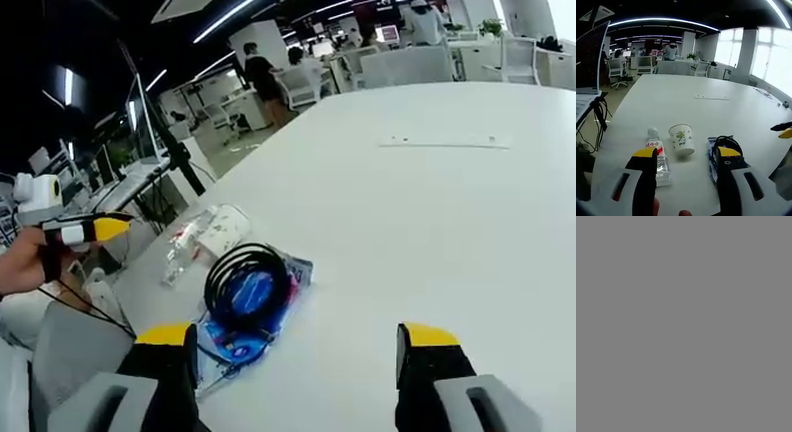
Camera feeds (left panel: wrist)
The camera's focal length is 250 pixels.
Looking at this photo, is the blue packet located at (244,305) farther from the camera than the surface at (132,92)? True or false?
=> false
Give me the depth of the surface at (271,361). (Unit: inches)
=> 8.8 in
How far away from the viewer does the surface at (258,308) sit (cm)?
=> 25.4 cm
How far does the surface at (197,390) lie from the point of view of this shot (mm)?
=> 206 mm
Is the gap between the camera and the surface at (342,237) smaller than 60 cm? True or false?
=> true
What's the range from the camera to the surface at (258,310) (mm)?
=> 250 mm
